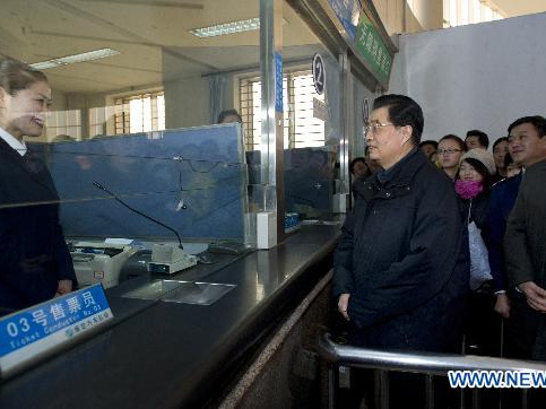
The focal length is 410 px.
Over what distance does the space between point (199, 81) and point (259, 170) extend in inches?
25.1

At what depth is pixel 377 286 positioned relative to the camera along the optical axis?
1.28 meters

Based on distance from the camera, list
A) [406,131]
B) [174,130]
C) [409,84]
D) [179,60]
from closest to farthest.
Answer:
[406,131] → [174,130] → [179,60] → [409,84]

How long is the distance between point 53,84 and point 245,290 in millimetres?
749

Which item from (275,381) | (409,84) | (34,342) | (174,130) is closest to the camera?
(34,342)

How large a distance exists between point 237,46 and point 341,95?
1.18m

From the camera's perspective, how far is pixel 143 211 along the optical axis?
6.05 feet

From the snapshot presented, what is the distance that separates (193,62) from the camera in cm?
232

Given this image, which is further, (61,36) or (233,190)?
(233,190)

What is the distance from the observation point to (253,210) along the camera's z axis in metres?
1.91

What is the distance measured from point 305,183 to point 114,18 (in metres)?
1.61

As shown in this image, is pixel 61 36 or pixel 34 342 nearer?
pixel 34 342

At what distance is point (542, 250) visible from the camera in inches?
56.5

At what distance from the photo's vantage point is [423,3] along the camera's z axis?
6.09 metres

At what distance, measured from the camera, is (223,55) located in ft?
8.02

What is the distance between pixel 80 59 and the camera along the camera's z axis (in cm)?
130

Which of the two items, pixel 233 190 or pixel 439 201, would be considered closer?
pixel 439 201

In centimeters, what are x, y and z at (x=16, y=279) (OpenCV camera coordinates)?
(-58, 17, 96)

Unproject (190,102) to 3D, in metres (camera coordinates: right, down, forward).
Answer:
(-0.42, -0.52, 2.12)

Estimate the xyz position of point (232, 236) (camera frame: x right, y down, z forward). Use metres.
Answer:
(-0.18, 0.14, 1.84)

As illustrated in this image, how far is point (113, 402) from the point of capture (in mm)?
614

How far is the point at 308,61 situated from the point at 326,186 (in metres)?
0.92

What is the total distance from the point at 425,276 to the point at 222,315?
634 mm
